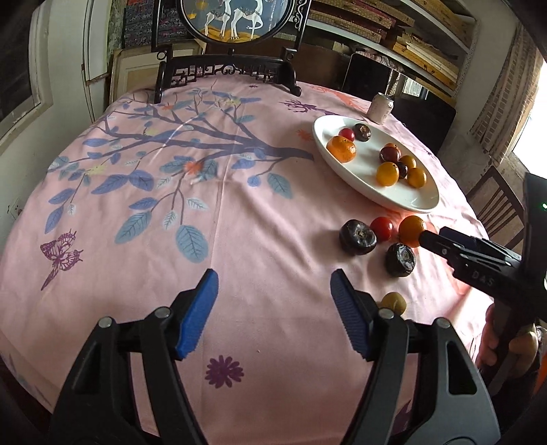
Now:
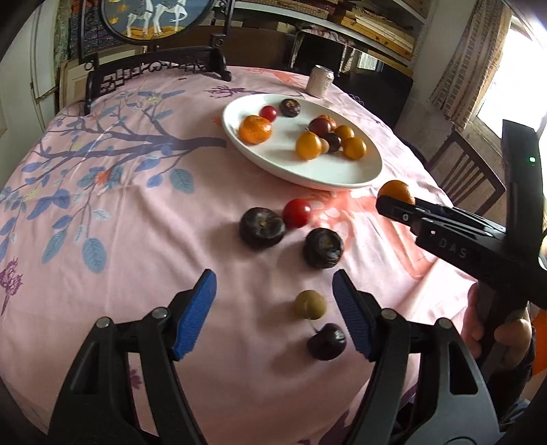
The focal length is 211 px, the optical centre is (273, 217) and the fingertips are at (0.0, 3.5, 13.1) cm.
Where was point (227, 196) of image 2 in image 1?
[323, 206]
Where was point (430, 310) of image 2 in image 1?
[469, 322]
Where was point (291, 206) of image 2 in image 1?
[378, 222]
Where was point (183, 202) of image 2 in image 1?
[284, 205]
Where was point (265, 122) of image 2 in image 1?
[351, 144]
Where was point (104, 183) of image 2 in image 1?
[196, 174]
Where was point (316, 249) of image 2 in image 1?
[399, 260]
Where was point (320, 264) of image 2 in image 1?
[398, 273]
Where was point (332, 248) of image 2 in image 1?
[409, 260]
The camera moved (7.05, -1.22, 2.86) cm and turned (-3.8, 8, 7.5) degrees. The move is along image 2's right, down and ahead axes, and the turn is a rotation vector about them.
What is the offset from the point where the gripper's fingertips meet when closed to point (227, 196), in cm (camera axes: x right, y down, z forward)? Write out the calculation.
Match in image 1: (323, 206)
Lens distortion: small
With the camera's turn undone = (323, 206) rotated by (3.8, -8, -7.5) degrees = (290, 188)
Shift in x = 290 - 227 = 63 px
Pixels from centre = 290 - 273 = 17 px
Depth = (focal length * move right - pixels from centre * move ahead) / shift = (211 * 7.05 - 17 * 2.86) / 63 = (1487.55 - 48.62) / 63 = 1438.93 / 63 = 22.8 cm
Right of the camera = (x - centre x) * depth / focal length = (227 - 273) * 22.8 / 211 = -5.0 cm
Down from the camera = (y - centre y) * depth / focal length = (196 - 217) * 22.8 / 211 = -2.3 cm
From the fingertips = (right, down, depth) - fingertips = (-5.0, -2.3, 22.8) - (0.0, 3.5, 13.1) = (-5.0, -5.8, 9.7) cm
Would closing now pinch that exact spot? no
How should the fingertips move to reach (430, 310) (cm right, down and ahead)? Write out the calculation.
Match in image 1: (469, 322)
Lens distortion: too large to triangulate
Depth ~ 17.2 cm
Right of the camera ~ 17.9 cm
Down from the camera ~ 10.7 cm
From the fingertips = (right, down, depth) - fingertips = (17.9, 10.7, 17.2) - (0.0, 3.5, 13.1) = (17.9, 7.2, 4.1) cm
Would closing now pinch that exact spot? no
